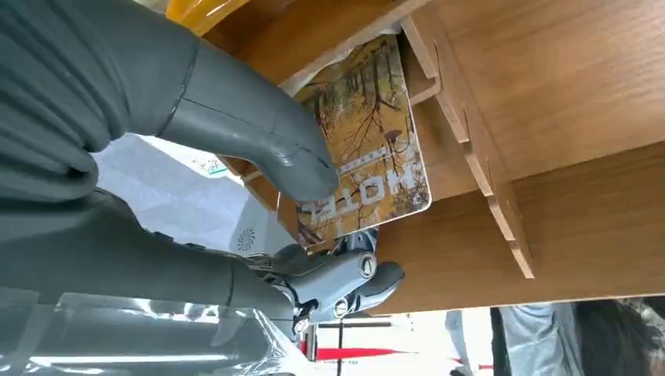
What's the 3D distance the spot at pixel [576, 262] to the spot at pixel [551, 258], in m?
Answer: 0.011 m.
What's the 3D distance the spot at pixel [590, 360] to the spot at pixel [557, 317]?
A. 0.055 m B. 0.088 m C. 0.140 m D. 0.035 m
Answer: B. 0.088 m
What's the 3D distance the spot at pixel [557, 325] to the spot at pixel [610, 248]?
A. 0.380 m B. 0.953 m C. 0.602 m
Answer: C. 0.602 m
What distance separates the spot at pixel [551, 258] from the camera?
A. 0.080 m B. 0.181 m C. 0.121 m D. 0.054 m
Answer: B. 0.181 m
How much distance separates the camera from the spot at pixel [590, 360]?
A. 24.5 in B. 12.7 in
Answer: A. 24.5 in
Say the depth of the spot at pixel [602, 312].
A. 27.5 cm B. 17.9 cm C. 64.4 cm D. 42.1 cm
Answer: C. 64.4 cm
